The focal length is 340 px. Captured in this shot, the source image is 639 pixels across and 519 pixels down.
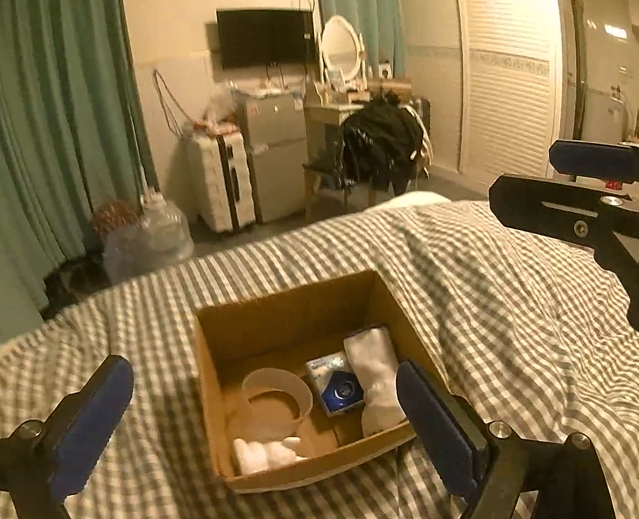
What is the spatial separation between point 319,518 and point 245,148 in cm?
189.0

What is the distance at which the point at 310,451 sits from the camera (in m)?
0.328

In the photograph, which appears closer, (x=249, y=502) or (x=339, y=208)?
(x=249, y=502)

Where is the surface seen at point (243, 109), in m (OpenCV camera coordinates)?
(-0.415, -0.875, 1.775)

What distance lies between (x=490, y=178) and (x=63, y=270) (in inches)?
126.02

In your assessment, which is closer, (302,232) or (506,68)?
(302,232)

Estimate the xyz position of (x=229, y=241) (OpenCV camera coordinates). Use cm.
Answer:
(-53.7, -10.8, 196.9)

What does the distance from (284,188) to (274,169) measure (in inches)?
6.04

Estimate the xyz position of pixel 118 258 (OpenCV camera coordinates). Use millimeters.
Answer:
(-1062, -11, 1559)

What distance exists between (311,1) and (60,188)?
2.233m

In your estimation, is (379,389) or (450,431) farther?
(379,389)

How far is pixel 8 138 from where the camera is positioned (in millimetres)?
1203

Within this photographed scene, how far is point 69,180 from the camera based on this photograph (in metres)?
1.659

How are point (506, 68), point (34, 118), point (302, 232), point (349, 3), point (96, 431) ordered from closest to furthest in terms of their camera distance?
1. point (96, 431)
2. point (302, 232)
3. point (34, 118)
4. point (506, 68)
5. point (349, 3)

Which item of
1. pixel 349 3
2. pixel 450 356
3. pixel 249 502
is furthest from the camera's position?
pixel 349 3

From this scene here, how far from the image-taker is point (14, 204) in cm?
131.3

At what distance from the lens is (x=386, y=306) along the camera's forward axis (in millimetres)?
386

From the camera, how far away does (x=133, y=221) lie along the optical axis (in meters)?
1.864

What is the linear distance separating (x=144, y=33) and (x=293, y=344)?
2.109m

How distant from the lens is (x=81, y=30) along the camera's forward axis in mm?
1293

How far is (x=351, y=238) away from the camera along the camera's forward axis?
590 millimetres

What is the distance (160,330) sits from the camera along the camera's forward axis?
1.417 feet

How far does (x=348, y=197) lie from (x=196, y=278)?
1.855 meters
